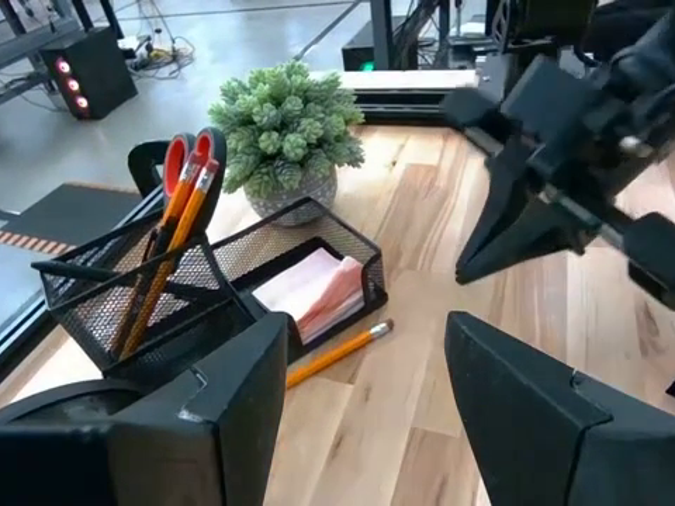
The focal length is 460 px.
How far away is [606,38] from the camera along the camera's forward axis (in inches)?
17.96

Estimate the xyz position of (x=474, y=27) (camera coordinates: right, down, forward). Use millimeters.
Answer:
(848, -1396, 2817)

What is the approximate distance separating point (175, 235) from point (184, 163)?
0.054 m

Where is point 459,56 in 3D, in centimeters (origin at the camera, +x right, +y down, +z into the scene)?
(68.0, -109.7, 255.0)

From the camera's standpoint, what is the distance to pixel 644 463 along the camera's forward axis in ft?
0.161

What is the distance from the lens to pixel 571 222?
25.5 cm

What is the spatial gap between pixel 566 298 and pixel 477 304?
0.066m

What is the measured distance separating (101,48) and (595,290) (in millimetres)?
3550

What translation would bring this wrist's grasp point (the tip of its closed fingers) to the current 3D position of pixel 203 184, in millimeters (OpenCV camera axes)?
(-92, -62, 170)

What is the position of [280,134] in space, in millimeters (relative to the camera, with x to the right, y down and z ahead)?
(-49, -101, 390)

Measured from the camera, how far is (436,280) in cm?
37.9

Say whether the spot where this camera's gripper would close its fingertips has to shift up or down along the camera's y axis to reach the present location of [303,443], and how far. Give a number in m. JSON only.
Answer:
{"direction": "down", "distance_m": 0.102}

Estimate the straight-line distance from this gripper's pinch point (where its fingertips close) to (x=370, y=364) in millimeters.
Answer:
227

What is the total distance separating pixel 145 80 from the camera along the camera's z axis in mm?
3565

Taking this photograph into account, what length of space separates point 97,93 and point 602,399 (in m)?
3.617

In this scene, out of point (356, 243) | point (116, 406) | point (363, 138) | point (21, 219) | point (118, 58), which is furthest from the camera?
point (118, 58)

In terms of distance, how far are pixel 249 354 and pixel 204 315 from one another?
27.3 centimetres

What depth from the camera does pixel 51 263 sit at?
29.2 centimetres

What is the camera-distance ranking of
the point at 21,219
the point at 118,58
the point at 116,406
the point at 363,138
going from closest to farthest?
the point at 116,406 < the point at 363,138 < the point at 21,219 < the point at 118,58

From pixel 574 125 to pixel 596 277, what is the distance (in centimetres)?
17.4

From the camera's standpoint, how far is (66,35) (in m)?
3.054

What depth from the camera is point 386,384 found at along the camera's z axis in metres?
0.314

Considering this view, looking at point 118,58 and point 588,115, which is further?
point 118,58

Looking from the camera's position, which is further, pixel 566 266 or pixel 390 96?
pixel 390 96

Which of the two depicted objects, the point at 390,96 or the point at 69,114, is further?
the point at 69,114

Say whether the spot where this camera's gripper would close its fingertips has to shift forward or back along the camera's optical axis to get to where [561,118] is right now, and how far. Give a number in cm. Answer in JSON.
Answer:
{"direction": "forward", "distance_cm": 12.3}

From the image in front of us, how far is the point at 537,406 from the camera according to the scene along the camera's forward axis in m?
0.068
